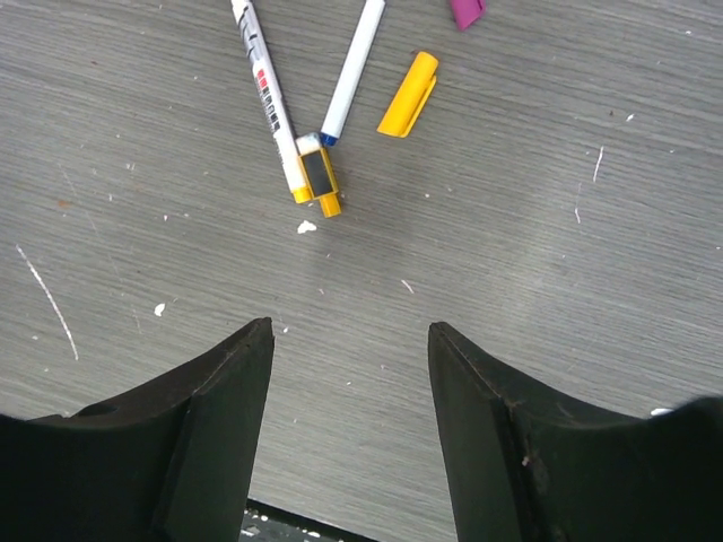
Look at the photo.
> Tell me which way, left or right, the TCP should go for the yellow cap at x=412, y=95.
right
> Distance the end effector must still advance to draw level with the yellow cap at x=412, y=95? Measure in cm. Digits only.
12.2
